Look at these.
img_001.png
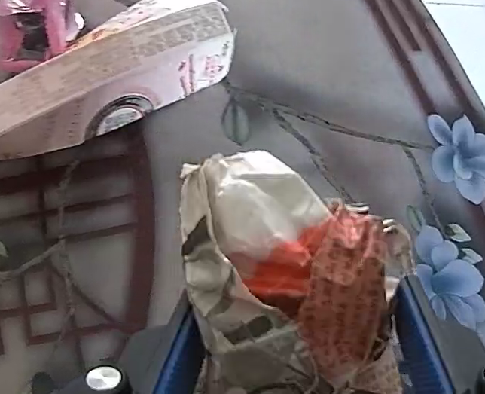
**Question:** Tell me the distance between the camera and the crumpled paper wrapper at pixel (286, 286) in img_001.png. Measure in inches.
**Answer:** 3.7 inches

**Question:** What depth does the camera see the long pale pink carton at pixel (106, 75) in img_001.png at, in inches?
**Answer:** 8.2 inches

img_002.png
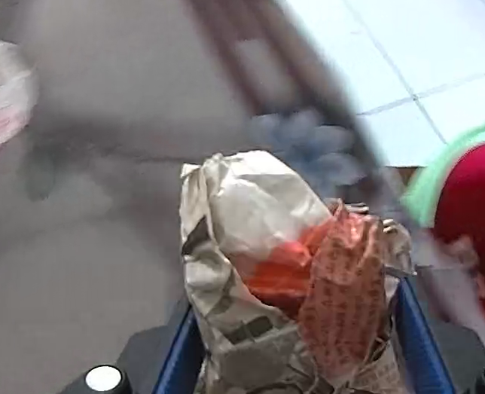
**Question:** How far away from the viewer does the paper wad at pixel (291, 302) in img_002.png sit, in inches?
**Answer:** 3.7 inches

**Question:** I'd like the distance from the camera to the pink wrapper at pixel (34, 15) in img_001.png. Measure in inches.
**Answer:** 8.0 inches

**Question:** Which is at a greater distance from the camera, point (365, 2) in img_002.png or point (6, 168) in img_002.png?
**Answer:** Point (365, 2) in img_002.png

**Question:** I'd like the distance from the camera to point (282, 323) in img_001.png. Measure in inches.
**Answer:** 3.6 inches

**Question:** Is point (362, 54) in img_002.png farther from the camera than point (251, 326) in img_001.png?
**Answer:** Yes

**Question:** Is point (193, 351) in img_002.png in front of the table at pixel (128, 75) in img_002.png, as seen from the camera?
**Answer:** Yes

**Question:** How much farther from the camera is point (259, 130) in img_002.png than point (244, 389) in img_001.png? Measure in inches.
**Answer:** 6.3 inches

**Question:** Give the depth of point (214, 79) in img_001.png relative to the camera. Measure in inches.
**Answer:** 10.7 inches

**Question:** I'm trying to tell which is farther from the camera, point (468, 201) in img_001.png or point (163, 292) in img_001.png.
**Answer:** Point (468, 201) in img_001.png

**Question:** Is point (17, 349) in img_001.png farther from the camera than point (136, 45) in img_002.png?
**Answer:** No

